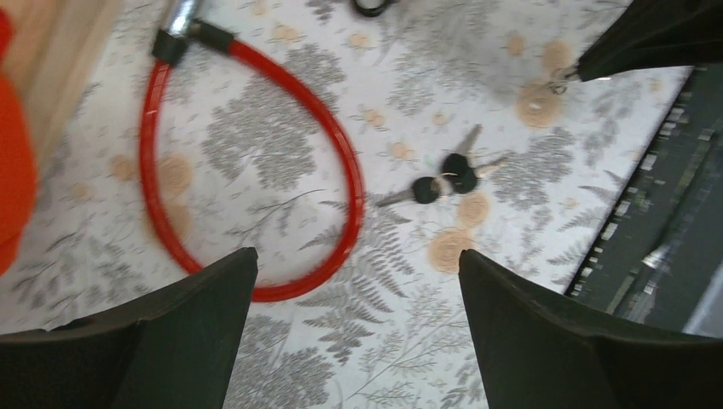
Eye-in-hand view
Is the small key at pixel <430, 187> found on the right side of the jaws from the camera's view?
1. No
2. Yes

2

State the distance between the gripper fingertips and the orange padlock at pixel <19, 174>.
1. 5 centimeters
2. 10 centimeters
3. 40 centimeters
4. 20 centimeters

4

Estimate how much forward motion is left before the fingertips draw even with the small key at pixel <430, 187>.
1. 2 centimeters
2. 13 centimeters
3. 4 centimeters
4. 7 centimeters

2

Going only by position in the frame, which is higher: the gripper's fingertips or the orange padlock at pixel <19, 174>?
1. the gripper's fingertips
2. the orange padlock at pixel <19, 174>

2

